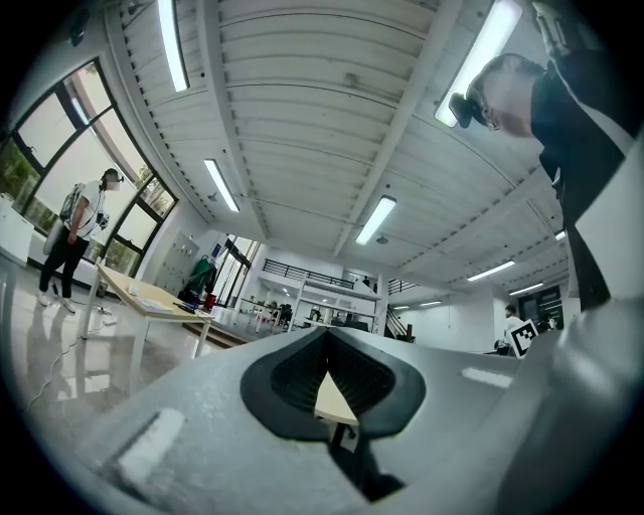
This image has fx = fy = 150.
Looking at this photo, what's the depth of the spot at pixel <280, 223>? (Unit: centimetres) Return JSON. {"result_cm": 340.8}
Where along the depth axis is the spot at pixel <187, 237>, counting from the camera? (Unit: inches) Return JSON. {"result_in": 105.7}
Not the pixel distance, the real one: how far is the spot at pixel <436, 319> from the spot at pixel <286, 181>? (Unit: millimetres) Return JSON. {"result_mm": 6298}
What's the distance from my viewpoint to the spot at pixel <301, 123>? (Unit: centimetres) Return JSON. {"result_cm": 136.7}
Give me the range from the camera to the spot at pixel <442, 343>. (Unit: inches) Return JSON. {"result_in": 157.0}
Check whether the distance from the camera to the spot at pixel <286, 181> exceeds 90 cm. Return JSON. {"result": true}
